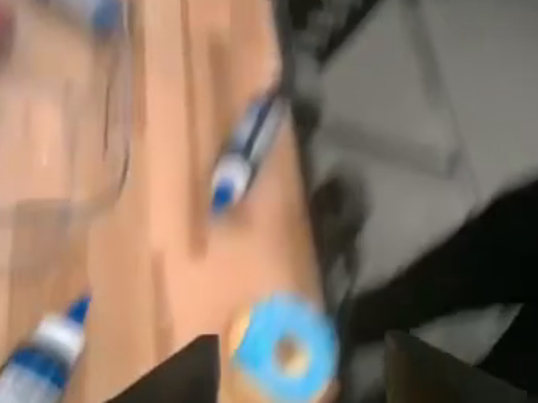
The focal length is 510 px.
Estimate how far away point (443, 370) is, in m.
0.085
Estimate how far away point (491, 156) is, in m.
2.518
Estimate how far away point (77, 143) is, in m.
0.371
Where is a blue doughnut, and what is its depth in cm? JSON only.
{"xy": [284, 319], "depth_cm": 36.7}
